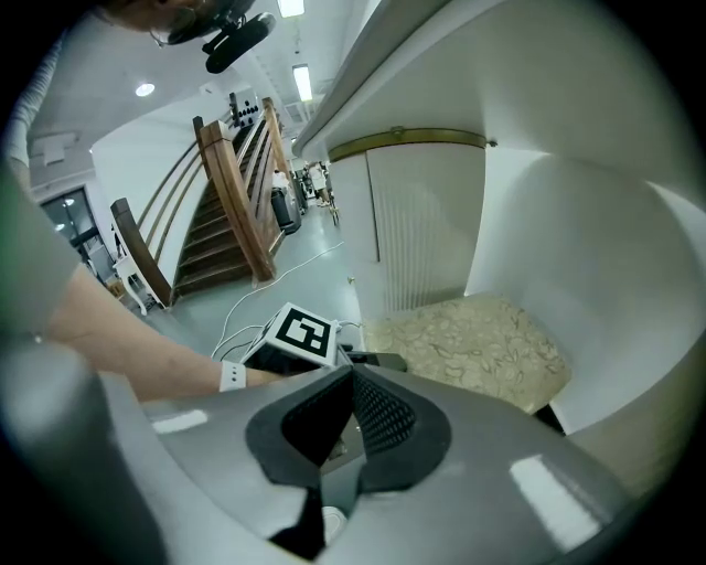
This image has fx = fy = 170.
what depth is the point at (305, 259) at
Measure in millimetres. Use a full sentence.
The distance between the lens and the point at (305, 259) is 1657 millimetres.

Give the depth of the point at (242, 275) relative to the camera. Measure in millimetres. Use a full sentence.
The point at (242, 275) lies at roughly 1526 millimetres from the camera.

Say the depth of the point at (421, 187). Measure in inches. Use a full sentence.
The point at (421, 187) has a depth from the camera of 9.7 inches.

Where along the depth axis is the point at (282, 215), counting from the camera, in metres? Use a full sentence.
The point at (282, 215) lies at roughly 2.419 metres from the camera.

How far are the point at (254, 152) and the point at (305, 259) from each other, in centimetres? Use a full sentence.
The point at (254, 152) and the point at (305, 259) sit about 133.9 centimetres from each other.

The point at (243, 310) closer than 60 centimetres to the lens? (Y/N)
N

